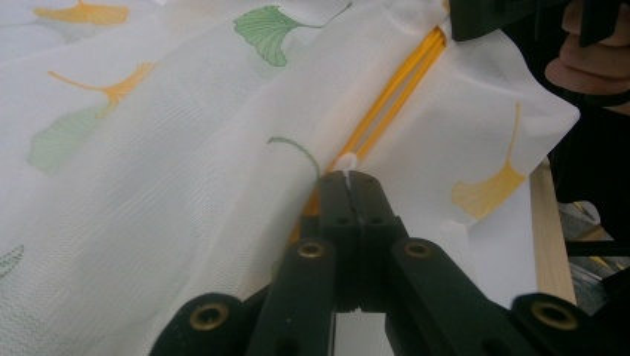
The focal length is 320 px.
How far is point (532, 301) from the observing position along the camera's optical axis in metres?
0.057

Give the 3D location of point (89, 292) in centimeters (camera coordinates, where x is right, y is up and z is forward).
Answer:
(-7.1, -3.6, 10.1)

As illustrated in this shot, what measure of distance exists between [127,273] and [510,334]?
0.116 metres

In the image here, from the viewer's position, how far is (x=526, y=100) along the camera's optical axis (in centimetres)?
16.9

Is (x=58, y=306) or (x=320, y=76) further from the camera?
(x=320, y=76)

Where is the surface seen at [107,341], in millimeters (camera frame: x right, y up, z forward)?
(-62, -49, 96)

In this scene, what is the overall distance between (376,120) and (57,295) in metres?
0.128

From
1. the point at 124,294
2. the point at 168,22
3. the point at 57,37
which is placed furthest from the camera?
the point at 168,22

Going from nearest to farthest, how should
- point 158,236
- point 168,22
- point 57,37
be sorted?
point 158,236, point 57,37, point 168,22

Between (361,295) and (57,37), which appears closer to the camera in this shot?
(361,295)

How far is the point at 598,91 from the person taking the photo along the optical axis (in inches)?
7.67

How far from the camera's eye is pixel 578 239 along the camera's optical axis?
1.183 meters

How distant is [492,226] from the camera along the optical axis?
0.647ft

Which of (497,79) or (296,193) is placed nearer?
(296,193)

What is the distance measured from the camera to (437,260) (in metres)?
0.066

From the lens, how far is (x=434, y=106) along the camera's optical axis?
154mm

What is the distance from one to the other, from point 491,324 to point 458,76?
13.6 cm

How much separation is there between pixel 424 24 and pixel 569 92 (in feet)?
0.448

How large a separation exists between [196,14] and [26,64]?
5.34 inches

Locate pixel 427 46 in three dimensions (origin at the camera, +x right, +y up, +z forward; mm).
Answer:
(51, 60, 146)

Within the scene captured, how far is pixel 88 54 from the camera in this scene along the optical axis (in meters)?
0.200

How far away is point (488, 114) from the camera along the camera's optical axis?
0.162 metres

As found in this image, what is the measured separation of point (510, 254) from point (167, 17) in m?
0.299
